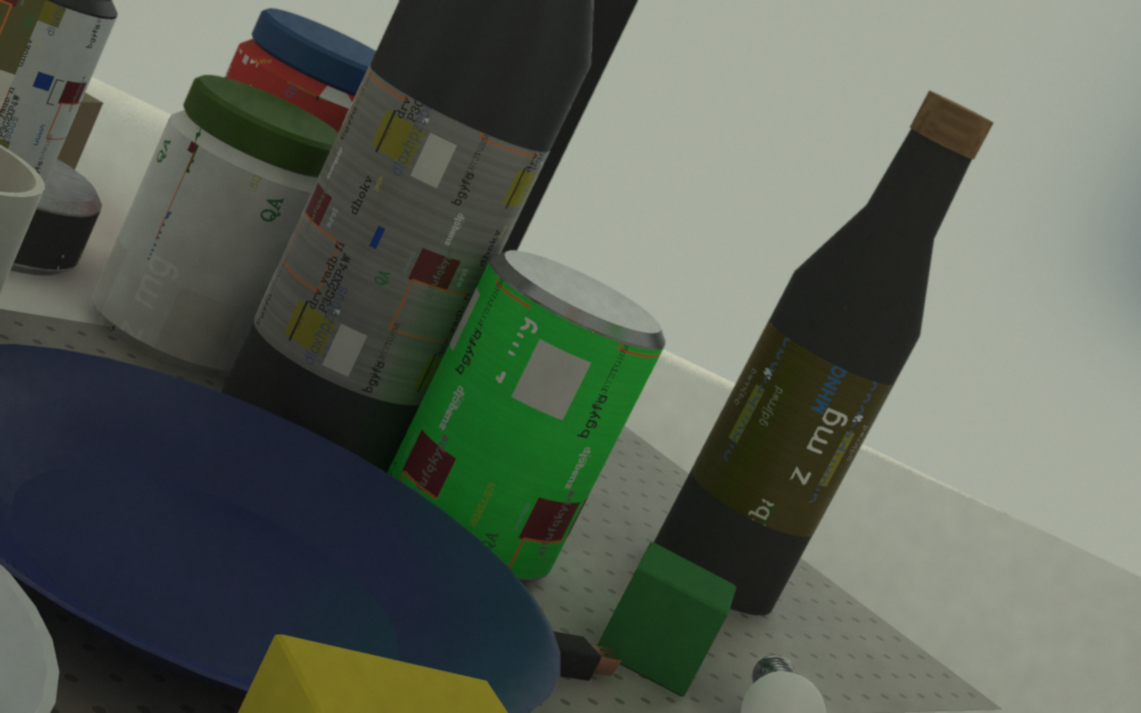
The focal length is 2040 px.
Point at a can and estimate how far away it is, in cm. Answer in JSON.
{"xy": [529, 405], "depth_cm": 74.9}
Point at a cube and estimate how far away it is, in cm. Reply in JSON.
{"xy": [668, 618], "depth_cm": 74.7}
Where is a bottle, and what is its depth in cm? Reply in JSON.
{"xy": [822, 371], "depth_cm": 84.7}
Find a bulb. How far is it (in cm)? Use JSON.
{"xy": [781, 689], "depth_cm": 72.8}
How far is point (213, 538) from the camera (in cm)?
67.8
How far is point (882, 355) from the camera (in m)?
0.85
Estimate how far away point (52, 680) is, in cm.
47.0
